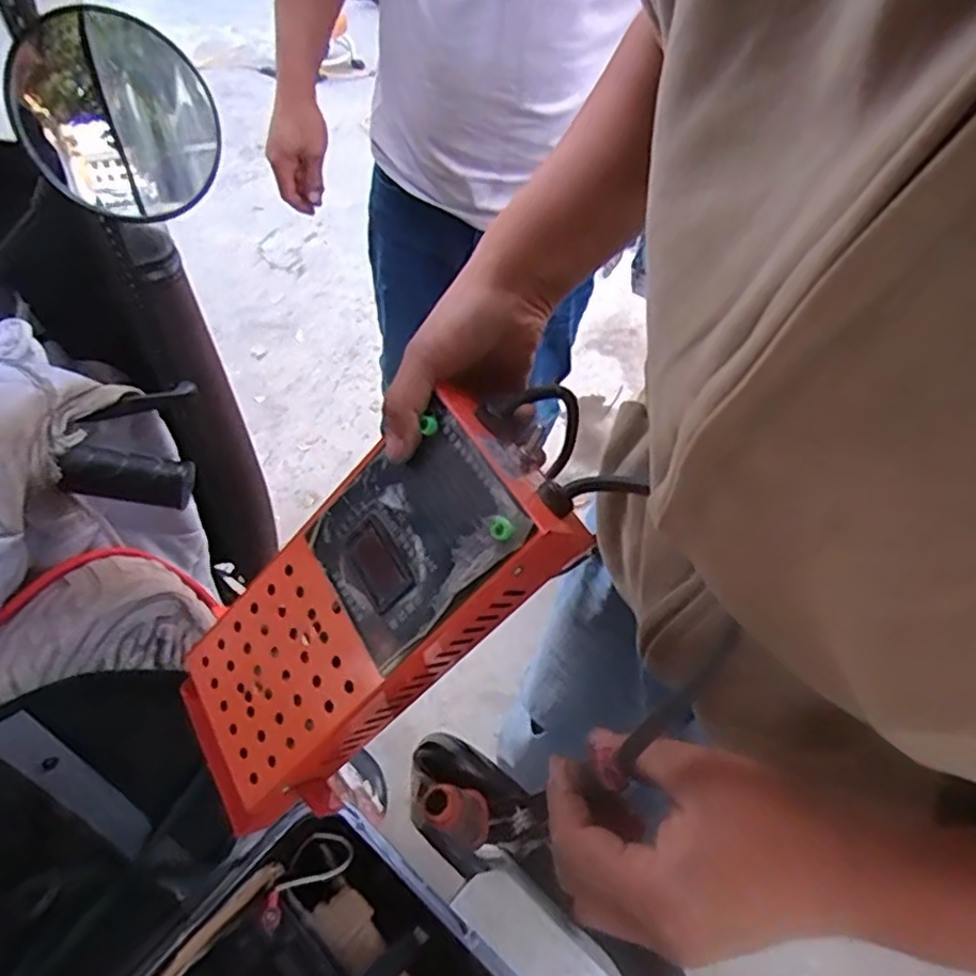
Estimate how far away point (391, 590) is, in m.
0.350
